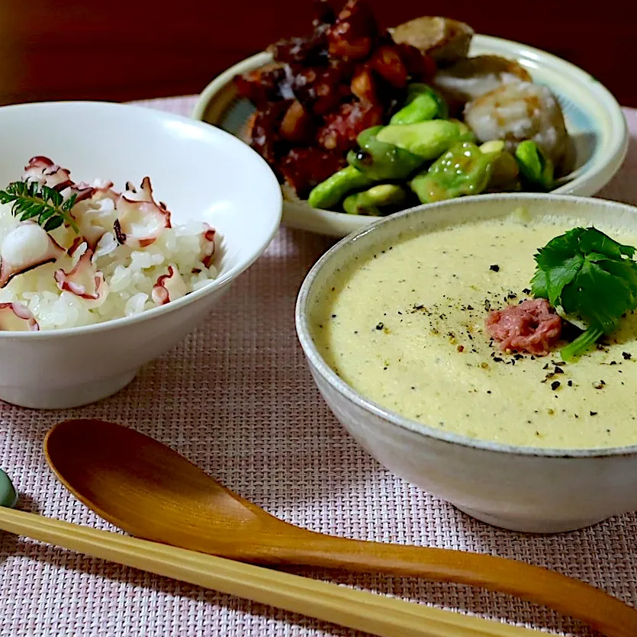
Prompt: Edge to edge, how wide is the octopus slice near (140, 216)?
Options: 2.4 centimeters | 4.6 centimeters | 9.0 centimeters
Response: 2.4 centimeters

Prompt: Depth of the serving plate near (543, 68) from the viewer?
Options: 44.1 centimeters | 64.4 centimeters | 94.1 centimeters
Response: 64.4 centimeters

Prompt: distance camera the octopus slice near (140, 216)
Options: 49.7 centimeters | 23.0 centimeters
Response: 49.7 centimeters

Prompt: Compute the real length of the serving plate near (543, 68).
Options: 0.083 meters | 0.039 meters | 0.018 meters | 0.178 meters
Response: 0.178 meters

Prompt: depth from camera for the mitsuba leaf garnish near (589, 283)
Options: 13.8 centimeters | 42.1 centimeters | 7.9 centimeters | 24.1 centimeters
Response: 42.1 centimeters

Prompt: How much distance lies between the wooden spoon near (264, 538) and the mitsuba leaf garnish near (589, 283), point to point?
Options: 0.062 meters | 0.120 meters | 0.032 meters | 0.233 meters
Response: 0.120 meters

